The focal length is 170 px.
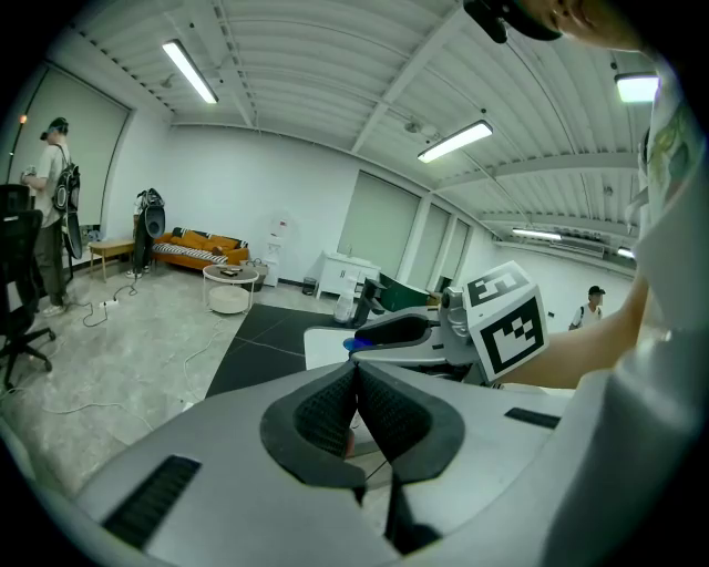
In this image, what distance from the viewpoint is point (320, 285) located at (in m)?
2.922

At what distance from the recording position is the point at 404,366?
0.143 m

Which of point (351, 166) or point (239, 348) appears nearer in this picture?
point (239, 348)

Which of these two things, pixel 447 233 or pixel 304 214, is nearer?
pixel 304 214

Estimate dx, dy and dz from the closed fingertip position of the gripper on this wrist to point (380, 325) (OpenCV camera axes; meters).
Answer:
(0.025, 0.001, 0.100)

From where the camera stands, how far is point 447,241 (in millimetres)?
4009

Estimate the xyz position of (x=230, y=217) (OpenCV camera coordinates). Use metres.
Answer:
(-2.283, -1.201, 2.573)

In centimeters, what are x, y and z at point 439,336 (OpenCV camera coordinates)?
(8.6, 5.5, 15.6)

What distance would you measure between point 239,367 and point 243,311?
1.845m

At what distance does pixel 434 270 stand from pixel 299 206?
143.20 inches

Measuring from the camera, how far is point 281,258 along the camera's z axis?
3.032m

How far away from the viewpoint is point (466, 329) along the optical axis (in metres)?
0.132

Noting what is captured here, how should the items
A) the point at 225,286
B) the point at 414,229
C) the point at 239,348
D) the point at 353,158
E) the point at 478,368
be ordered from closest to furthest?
the point at 478,368
the point at 239,348
the point at 225,286
the point at 353,158
the point at 414,229

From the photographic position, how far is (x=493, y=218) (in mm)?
3407

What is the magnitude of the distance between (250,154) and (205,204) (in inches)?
49.41

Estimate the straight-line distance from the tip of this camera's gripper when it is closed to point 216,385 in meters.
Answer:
0.311

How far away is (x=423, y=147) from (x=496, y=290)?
10.718 ft

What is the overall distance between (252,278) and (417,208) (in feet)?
12.068

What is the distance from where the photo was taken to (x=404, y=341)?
0.215 metres

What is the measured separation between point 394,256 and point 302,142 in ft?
10.132

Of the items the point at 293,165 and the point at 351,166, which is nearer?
the point at 293,165

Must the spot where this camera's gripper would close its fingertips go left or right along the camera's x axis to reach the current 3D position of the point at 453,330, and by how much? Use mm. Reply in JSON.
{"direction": "right", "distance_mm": 91}

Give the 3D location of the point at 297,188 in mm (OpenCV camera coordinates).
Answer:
(-1059, -1739, 2783)

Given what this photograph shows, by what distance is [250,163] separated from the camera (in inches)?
94.62

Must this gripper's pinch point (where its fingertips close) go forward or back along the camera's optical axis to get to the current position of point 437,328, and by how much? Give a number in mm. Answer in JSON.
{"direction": "forward", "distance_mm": 58}

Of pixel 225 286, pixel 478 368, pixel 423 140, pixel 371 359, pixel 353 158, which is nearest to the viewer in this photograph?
pixel 478 368

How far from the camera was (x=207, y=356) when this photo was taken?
3.310 ft
